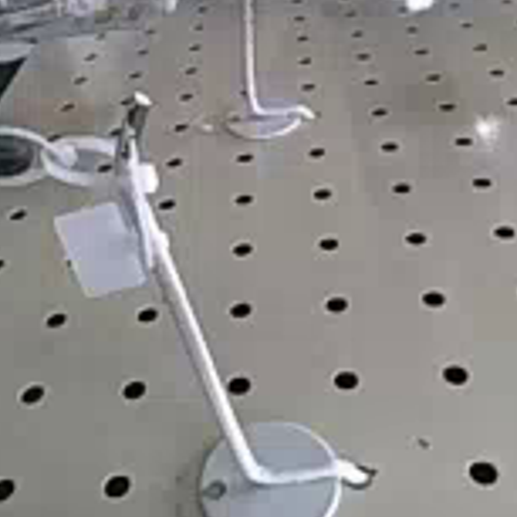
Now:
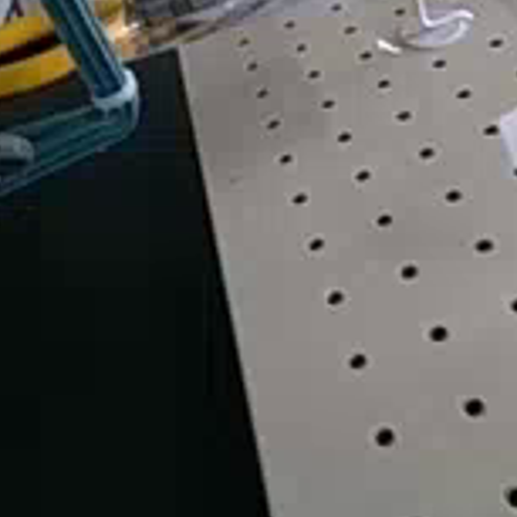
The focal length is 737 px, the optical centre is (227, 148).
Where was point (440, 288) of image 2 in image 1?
[49, 430]
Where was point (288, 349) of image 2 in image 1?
out of view
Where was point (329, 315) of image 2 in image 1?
out of view
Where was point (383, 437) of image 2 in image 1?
out of view
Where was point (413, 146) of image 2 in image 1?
hidden
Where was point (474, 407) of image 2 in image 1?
out of view
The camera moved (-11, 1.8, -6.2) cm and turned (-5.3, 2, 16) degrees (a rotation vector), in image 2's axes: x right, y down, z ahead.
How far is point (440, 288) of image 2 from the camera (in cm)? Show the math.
Same point in image 1: (49, 430)
Lens distortion: small
Without the rotation = (49, 430) rotated by (5.3, -2, -16) degrees = (102, 397)
Disparity in x = 102 - 440 = -338 px
Pixels from centre = 102 - 227 = -125 px
Depth = (focal length * move right - pixels from centre * move ahead) / disparity = (737 * (-11) - (-125) * (-6.2)) / (-338) = (-8107 - 775) / (-338) = -8882 / (-338) = 26.3 cm
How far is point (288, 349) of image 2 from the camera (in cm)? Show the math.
Same point in image 1: out of view, so can't triangulate
Depth: about 26.3 cm
